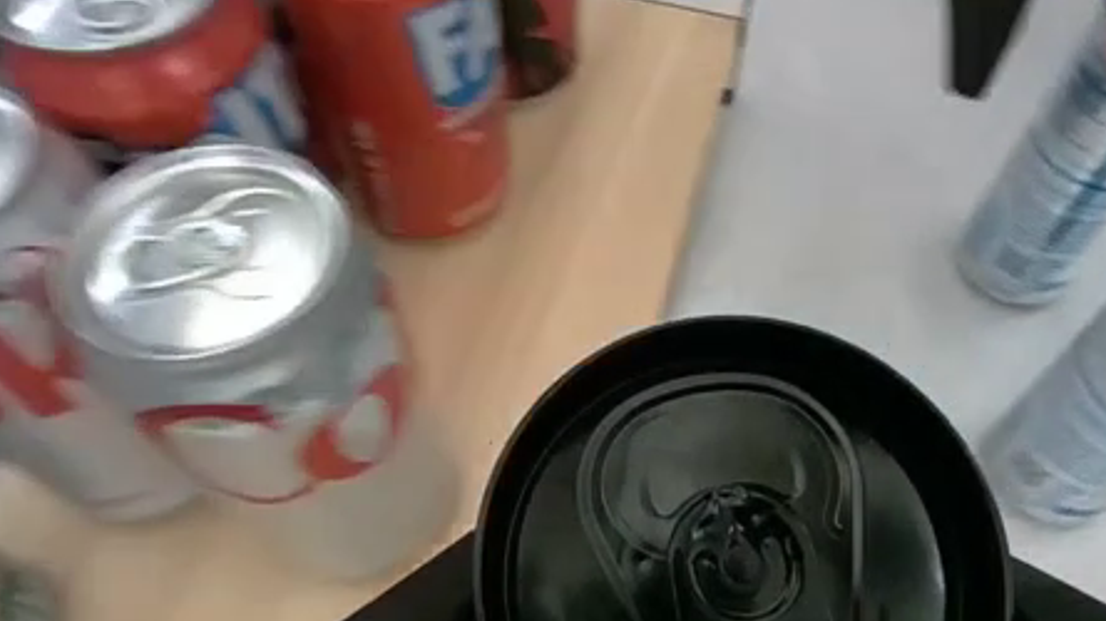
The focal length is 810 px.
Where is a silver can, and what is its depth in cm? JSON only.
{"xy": [227, 341], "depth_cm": 14.9}
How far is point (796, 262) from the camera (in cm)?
37.6
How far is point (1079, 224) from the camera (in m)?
0.32
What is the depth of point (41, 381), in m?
0.18
